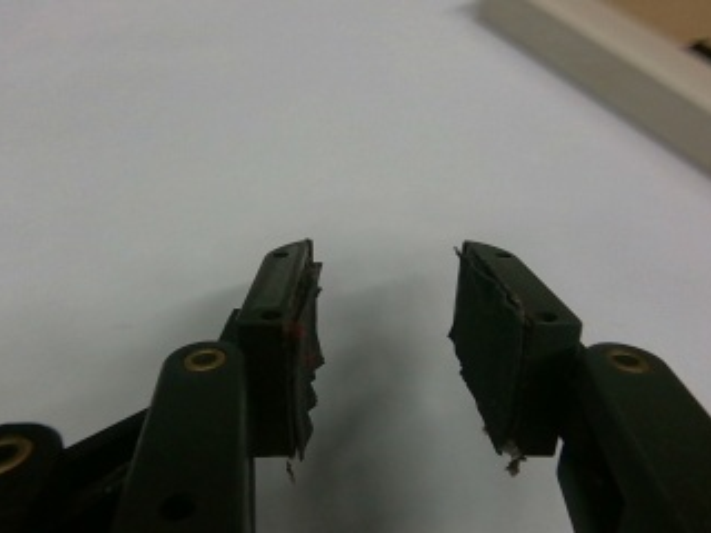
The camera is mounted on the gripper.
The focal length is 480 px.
the point at 405,387 distance from lens (cm)	12.4
measured depth of the point at 505,272 (cm)	8.8
proximity winner the point at 707,254 vs the point at 447,445	point at 447,445
depth order the point at 172,391 vs the point at 654,67 - farther	point at 654,67
sensor-to-point at 605,418 distance (cm)	6.1
